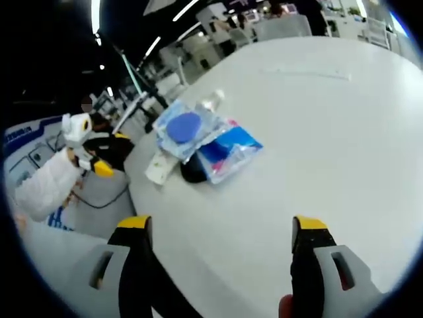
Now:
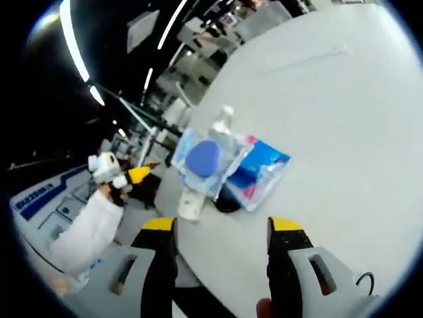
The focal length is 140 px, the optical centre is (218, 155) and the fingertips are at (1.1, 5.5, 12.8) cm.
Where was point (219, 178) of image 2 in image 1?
[193, 145]
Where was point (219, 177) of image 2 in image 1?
[194, 144]
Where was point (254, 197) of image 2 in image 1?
[221, 171]
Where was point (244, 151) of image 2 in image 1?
[223, 128]
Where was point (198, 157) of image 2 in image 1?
[180, 125]
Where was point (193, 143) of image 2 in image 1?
[178, 112]
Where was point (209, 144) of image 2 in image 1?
[193, 116]
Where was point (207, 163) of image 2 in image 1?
[187, 132]
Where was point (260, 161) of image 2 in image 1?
[234, 141]
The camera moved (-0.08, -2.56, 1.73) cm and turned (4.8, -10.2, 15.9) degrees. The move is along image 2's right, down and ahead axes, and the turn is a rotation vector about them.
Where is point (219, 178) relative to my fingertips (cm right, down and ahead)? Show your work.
Match in image 1: (193, 145)
Lens distortion: small
With the camera's turn undone = (193, 145) rotated by (-4.8, 10.2, -15.9) degrees = (218, 160)
Shift in y = 160 − 178 = -18 px
Pixels from centre = 160 − 155 = 5 px
Depth = (focal length × move down − pixels from centre × move ahead) ÷ shift = (140 × (-2.56) − 5 × 1.73) ÷ (-18) = (-358.4 − 8.65) ÷ (-18) = -367.05 ÷ (-18) = 20.4 cm
Right of the camera ≈ 0.0 cm
Down from the camera ≈ 3.3 cm
From the fingertips = (right, down, depth) − fingertips = (0.0, 3.3, 20.4) − (1.1, 5.5, 12.8) = (-1.1, -2.2, 7.6) cm
If I closed now, would that point be between the fingertips? no
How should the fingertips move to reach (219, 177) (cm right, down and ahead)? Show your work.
Match in image 1: (194, 144)
Lens distortion: small
With the camera's turn undone = (194, 144) rotated by (-4.8, 10.2, -15.9) degrees = (218, 159)
Shift in y = 159 − 177 = -18 px
Pixels from centre = 159 − 155 = 4 px
Depth = (focal length × move down − pixels from centre × move ahead) ÷ shift = (140 × (-2.56) − 4 × 1.73) ÷ (-18) = (-358.4 − 6.92) ÷ (-18) = -365.32 ÷ (-18) = 20.3 cm
Right of the camera ≈ 0.0 cm
Down from the camera ≈ 3.1 cm
From the fingertips = (right, down, depth) − fingertips = (0.0, 3.1, 20.3) − (1.1, 5.5, 12.8) = (-1.1, -2.4, 7.5) cm
If I closed now, would that point be between the fingertips? no
